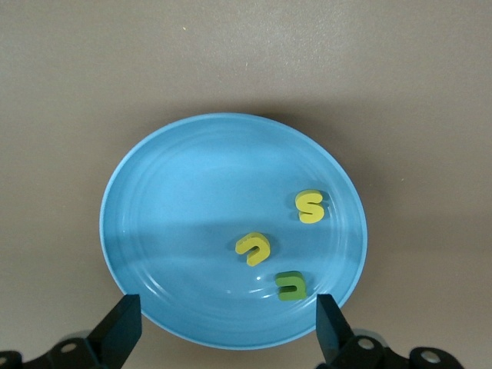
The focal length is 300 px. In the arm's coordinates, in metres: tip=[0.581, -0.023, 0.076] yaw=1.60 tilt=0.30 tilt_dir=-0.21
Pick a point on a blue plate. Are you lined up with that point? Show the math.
Blue plate: at (212, 178)
Where the gripper would land: (241, 230)
Error right in the picture ~ -0.021 m
Error up in the picture ~ 0.044 m
Picture right, in the arm's axes = (cos(yaw), sin(yaw)) = (cos(1.60), sin(1.60)) = (-0.029, 1.000)
Picture up, in the arm's axes = (-sin(yaw), cos(yaw)) = (-1.000, -0.029)
Move = error right * picture right + error up * picture up = -0.021 * (-0.029, 1.000) + 0.044 * (-1.000, -0.029) = (-0.043, -0.022) m
Target = tip + move = (0.581, -0.023) + (-0.043, -0.022) = (0.538, -0.045) m
Distance to move = sqrt((-0.043)**2 + (-0.022)**2) = 0.048 m
Lined up (within 0.02 m)? 0.048 >= 0.02, so no
